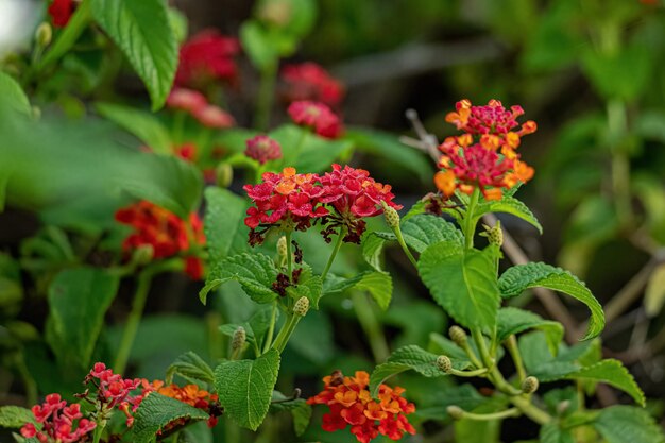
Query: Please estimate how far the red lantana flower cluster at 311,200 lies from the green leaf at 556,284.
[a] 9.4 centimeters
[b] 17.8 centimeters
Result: [a]
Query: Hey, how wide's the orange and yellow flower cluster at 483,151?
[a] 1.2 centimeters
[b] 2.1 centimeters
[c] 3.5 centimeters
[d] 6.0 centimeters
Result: [c]
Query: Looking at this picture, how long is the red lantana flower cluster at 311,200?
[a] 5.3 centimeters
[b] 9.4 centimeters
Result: [a]
